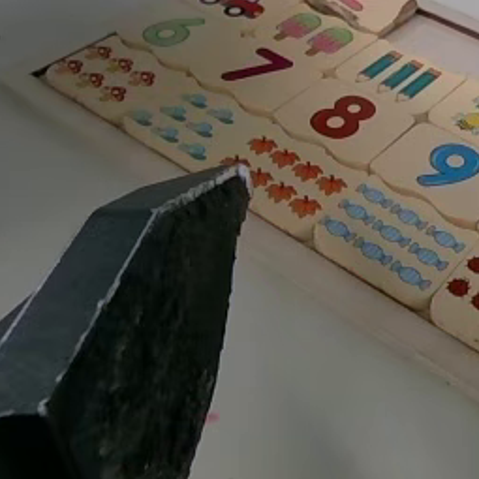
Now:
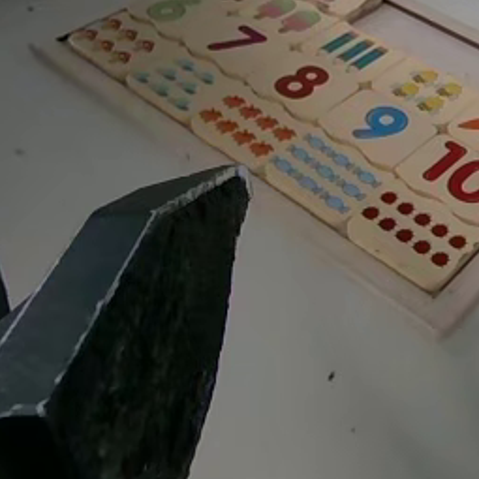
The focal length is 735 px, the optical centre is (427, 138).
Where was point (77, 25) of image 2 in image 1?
[57, 55]
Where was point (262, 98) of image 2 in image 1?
[297, 140]
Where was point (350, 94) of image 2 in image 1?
[405, 130]
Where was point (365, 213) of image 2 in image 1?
[451, 287]
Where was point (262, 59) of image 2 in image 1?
[290, 89]
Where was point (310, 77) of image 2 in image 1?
[353, 110]
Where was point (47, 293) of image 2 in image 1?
on the gripper
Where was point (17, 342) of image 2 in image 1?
on the gripper
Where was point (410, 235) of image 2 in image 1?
out of view
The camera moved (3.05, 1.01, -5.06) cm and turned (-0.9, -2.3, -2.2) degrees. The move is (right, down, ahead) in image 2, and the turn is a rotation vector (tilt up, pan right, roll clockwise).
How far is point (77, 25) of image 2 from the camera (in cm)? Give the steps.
Match in image 1: (57, 55)
Lens distortion: small
Without the rotation = (57, 55) rotated by (0.9, 2.3, 2.2) degrees = (96, 32)
Disparity in x = 96 − 77 = 19 px
Pixels from centre = 96 − 427 = -331 px
Depth = (focal length × move right − pixels from centre × move ahead) ÷ disparity = (735 × 3.05 − (-331) × (-5.06)) ÷ 19 = (2241.75 − 1674.86) ÷ 19 = 566.89 ÷ 19 = 29.8 cm
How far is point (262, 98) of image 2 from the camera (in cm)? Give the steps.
Match in image 1: (297, 140)
Lens distortion: small
Without the rotation = (297, 140) rotated by (0.9, 2.3, 2.2) degrees = (327, 124)
Disparity in x = 327 − 262 = 65 px
Pixels from centre = 327 − 427 = -100 px
Depth = (focal length × move right − pixels from centre × move ahead) ÷ disparity = (735 × 3.05 − (-100) × (-5.06)) ÷ 65 = (2241.75 − 506) ÷ 65 = 1735.75 ÷ 65 = 26.7 cm
